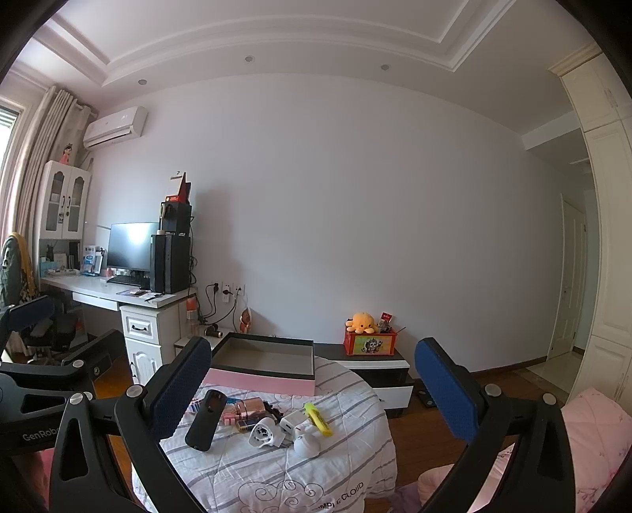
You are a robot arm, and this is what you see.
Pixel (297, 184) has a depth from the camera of 162.0 cm.
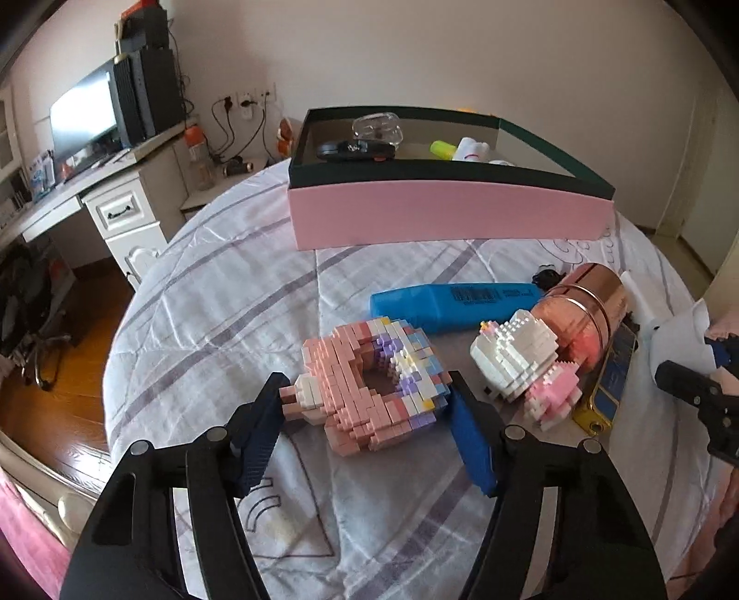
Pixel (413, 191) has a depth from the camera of 16.2 cm.
